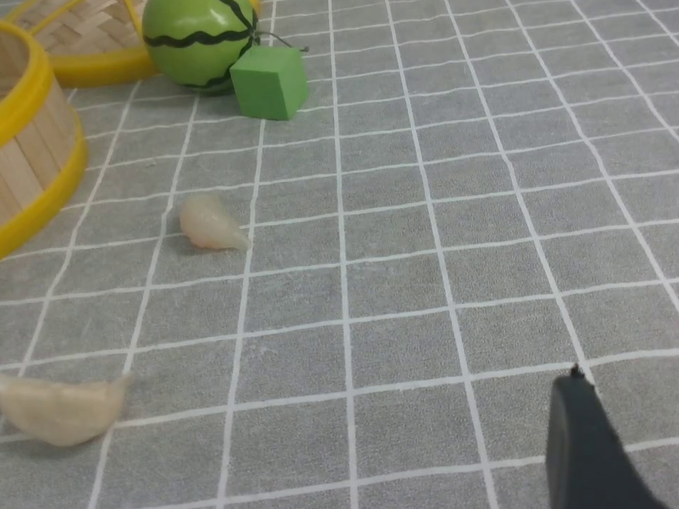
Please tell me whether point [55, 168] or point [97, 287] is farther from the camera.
Point [55, 168] is the farther one.
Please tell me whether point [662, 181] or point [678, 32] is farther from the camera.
Point [678, 32] is the farther one.
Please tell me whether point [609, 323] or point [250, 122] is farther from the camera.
Point [250, 122] is the farther one.
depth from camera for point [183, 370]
0.291 meters or so.
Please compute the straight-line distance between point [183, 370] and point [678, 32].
It's about 0.410 meters.
